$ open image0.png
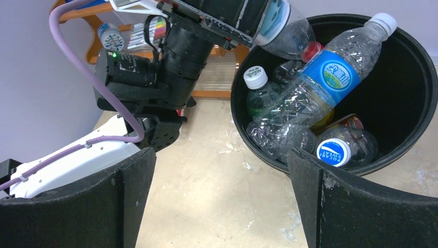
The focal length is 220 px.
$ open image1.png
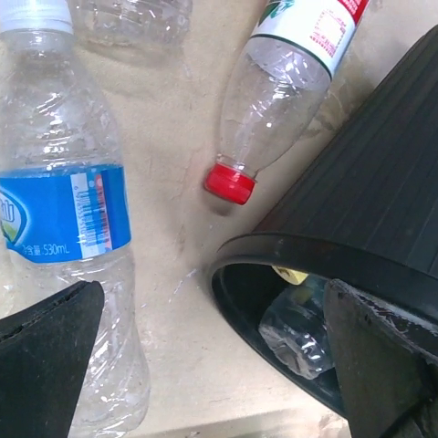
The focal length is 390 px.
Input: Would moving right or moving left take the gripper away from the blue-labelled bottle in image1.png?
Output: right
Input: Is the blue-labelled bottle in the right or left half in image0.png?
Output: right
